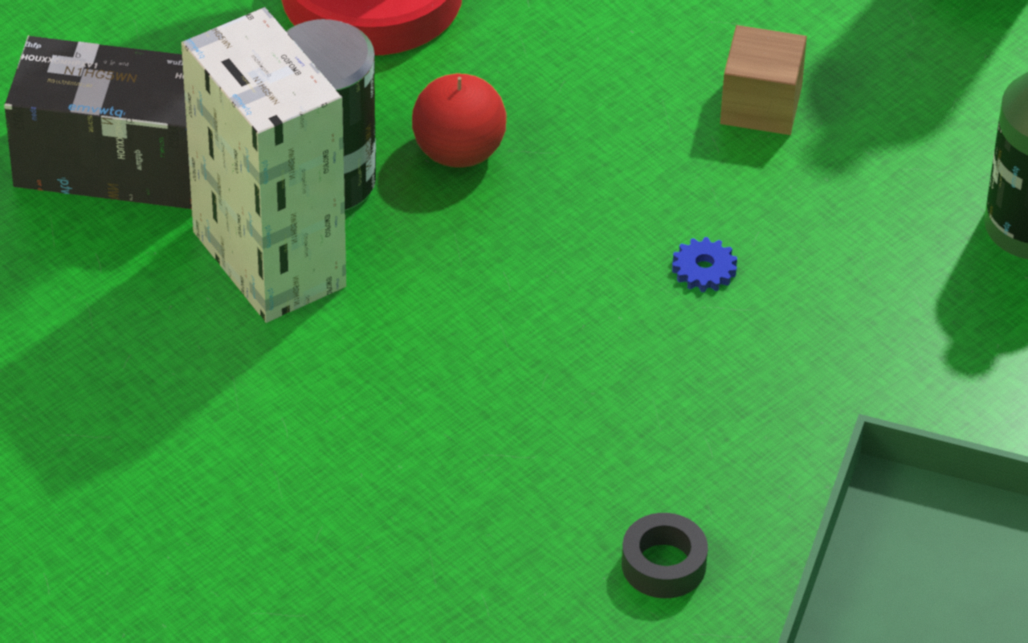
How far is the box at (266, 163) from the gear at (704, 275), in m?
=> The gear at (704, 275) lies at a distance from the box at (266, 163) of about 0.31 m.
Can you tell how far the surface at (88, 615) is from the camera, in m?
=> The surface at (88, 615) appears at a camera distance of 2.43 m.
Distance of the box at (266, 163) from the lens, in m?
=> The box at (266, 163) has a depth from the camera of 2.49 m.
